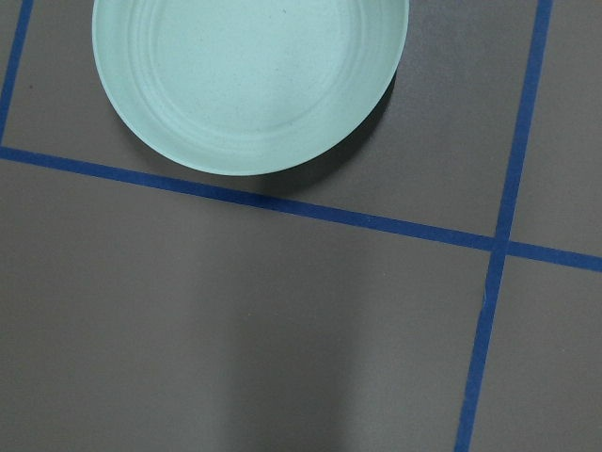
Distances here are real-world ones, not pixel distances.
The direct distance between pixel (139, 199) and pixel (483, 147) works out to 26.0 cm.
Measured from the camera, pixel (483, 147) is 31.0 cm away.
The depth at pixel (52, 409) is 34.0 cm.
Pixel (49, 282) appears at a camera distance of 34.5 cm.
